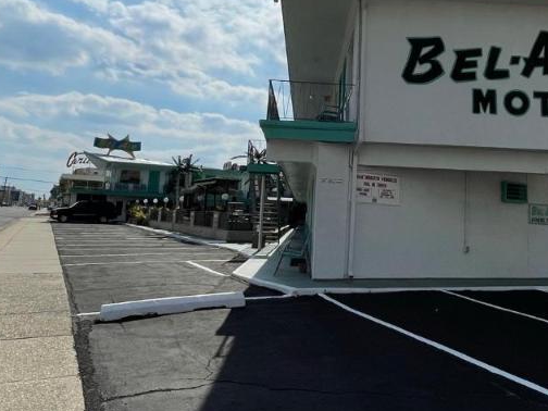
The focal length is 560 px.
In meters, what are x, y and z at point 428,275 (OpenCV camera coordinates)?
(3.41, 1.44, 11.96)

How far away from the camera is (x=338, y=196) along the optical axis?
459 inches

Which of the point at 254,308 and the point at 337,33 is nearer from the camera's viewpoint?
the point at 254,308

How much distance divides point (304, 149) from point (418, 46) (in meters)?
3.21

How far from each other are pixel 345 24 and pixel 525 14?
14.6ft

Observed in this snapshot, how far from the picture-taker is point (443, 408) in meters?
4.67

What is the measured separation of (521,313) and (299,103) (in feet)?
48.5

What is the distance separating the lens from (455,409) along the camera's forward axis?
4.65 metres

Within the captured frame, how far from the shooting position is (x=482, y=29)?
11.1 m

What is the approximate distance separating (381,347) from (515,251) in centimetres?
702

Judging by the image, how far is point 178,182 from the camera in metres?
46.3

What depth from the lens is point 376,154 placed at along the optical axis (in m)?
11.5

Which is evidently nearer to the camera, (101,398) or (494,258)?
(101,398)

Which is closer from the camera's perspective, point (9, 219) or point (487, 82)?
point (487, 82)

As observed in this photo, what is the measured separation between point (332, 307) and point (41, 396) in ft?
16.9

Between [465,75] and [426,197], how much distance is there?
108 inches

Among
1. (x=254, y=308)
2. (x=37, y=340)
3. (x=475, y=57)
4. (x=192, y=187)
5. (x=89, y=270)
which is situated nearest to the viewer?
(x=37, y=340)

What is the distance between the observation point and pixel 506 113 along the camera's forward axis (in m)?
11.1

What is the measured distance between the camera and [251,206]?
98.0ft

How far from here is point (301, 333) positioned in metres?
7.40

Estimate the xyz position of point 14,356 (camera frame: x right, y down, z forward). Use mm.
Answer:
(-2567, 1466, 6143)

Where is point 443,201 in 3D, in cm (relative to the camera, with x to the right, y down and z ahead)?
(379, -14, 1204)

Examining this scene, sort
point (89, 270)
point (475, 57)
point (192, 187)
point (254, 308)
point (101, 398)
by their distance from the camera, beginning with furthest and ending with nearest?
point (192, 187) → point (89, 270) → point (475, 57) → point (254, 308) → point (101, 398)
